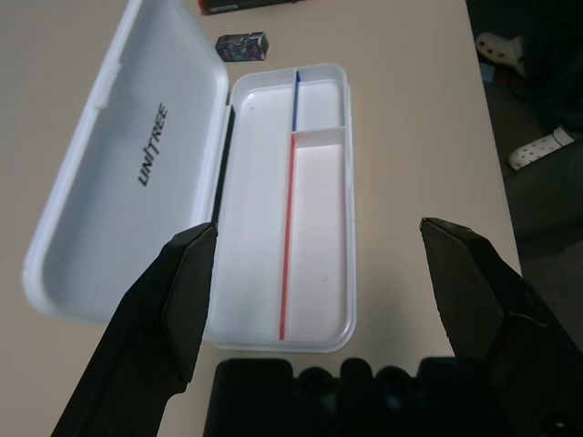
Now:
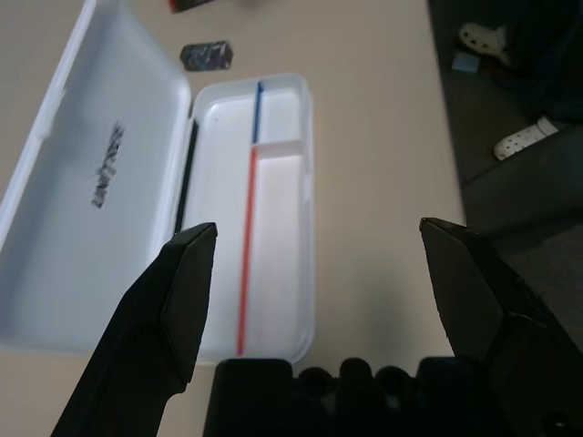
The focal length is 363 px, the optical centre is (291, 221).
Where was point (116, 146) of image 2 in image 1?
[160, 126]
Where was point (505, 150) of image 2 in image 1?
[520, 160]
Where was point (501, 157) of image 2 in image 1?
[516, 167]
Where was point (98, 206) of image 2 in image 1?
[143, 183]
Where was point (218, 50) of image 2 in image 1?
[255, 40]
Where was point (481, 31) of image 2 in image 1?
[497, 41]
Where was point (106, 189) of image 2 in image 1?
[150, 168]
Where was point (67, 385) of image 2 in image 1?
hidden
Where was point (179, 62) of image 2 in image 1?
[216, 52]
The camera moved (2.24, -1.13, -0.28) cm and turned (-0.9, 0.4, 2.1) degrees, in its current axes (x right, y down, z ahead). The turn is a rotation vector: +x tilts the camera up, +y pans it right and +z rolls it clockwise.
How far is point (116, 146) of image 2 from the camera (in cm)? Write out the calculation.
In image 1: (160, 126)
Lens distortion: small
Corrected for the turn = (160, 126) rotated by (0.9, -0.4, -2.1) degrees = (153, 125)
Parallax in x = 153 − 116 = 37 px
Pixels from centre = 153 − 291 = -138 px
Depth = (focal length × move right − pixels from centre × move ahead) / parallax = (363 × 2.24 − (-138) × (-0.28)) / 37 = (813.12 − 38.64) / 37 = 774.48 / 37 = 20.9 cm
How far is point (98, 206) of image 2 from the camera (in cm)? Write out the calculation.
In image 1: (143, 183)
Lens distortion: small
Corrected for the turn = (143, 183) rotated by (0.9, -0.4, -2.1) degrees = (138, 183)
Parallax in x = 138 − 98 = 40 px
Pixels from centre = 138 − 291 = -153 px
Depth = (focal length × move right − pixels from centre × move ahead) / parallax = (363 × 2.24 − (-153) × (-0.28)) / 40 = (813.12 − 42.84) / 40 = 770.28 / 40 = 19.3 cm
